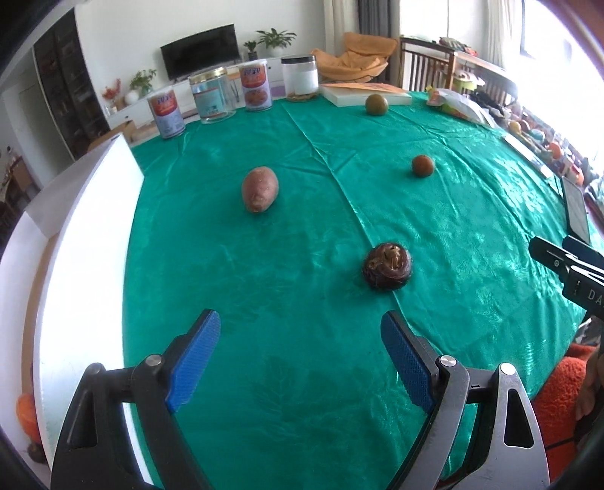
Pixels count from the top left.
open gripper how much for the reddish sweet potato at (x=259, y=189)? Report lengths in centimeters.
I'd put it at 3.9 cm.

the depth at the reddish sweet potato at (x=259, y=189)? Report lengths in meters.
About 0.228 m from the camera.

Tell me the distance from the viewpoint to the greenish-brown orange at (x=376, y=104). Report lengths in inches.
I'd estimate 15.2 in.

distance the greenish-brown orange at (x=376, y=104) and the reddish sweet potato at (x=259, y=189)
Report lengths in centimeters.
Approximately 34.1 cm.

